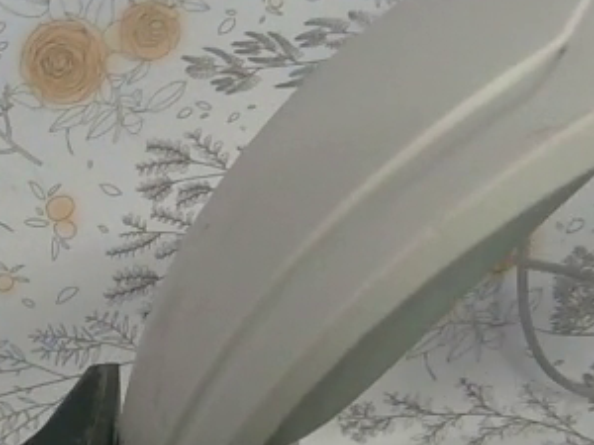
Q1. Camera-to-surface at 6,307 range? [metres] Return JSON.
A1. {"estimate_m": 0.334}

Q2. Camera-to-surface at 129,236 range? [metres] Return JSON.
A2. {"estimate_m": 0.341}

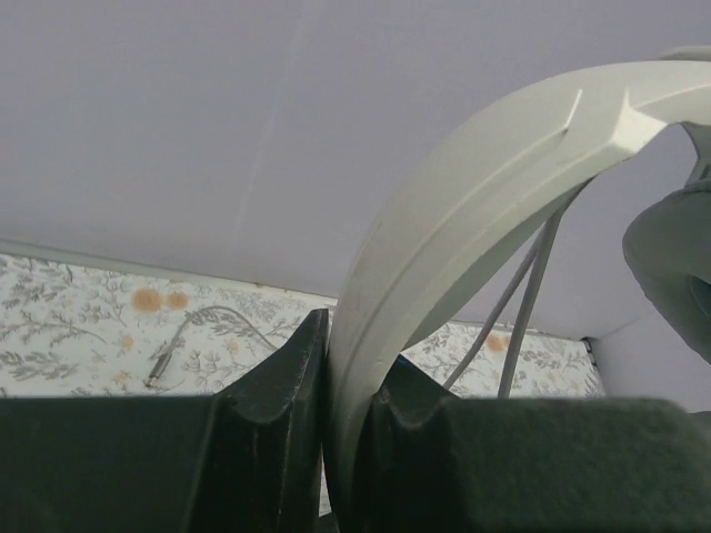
Q3. Camera-to-surface at 381,129 range? [metres] Return JSON.
A3. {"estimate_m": 0.486}

Q4. Camera-to-surface at 311,142 range? [metres] Return JSON.
A4. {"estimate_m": 0.497}

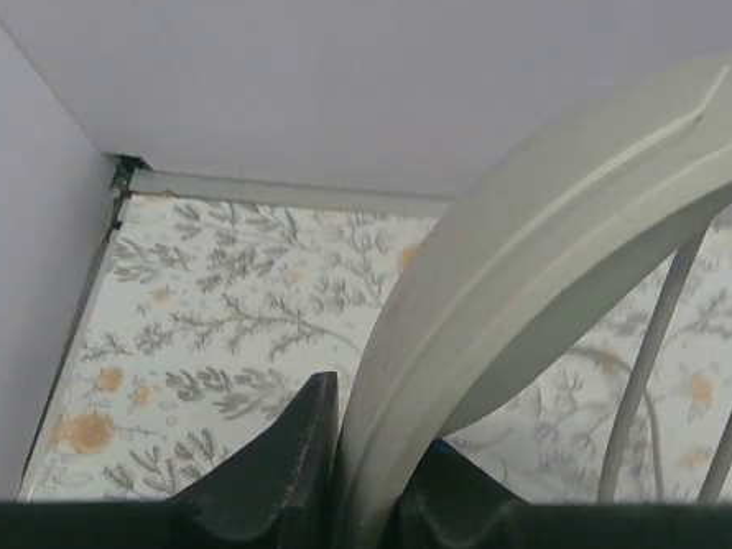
Q5. Camera-to-surface at 27,331 range? [metres] Return JSON.
A5. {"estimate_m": 0.453}

Q6. Camera-to-surface at 247,370 range? [metres] Return JSON.
A6. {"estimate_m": 0.437}

